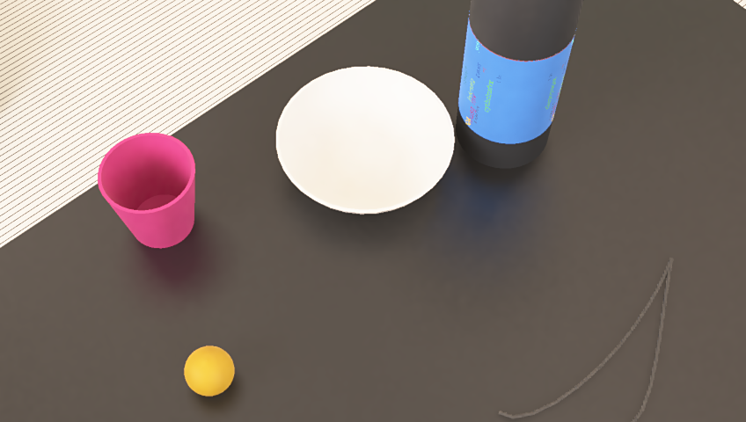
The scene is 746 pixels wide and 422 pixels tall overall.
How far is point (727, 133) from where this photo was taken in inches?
38.37

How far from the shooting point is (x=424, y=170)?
0.935 meters

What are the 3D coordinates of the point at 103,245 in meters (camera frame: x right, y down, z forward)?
(-0.238, 0.031, 0.910)

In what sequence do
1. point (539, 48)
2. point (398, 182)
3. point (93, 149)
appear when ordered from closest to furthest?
point (539, 48)
point (398, 182)
point (93, 149)

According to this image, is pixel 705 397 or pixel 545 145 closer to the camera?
pixel 705 397

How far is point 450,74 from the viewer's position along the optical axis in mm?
1010

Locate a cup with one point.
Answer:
(150, 185)

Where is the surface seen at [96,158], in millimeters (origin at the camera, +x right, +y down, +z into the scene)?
(-528, -100, 1968)

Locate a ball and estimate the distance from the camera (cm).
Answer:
(208,370), 80.8 cm

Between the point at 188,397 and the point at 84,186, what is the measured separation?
3.880 ft

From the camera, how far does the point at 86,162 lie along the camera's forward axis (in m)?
1.964

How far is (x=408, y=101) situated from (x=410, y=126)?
2.3 cm

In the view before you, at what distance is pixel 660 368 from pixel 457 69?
35.1 centimetres

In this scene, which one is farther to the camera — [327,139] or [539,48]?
[327,139]

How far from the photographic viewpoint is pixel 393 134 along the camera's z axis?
967 mm

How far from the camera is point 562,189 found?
0.941 m

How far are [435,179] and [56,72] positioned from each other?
4.553ft

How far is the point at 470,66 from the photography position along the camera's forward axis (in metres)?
0.869

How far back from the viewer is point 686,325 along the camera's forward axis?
871mm
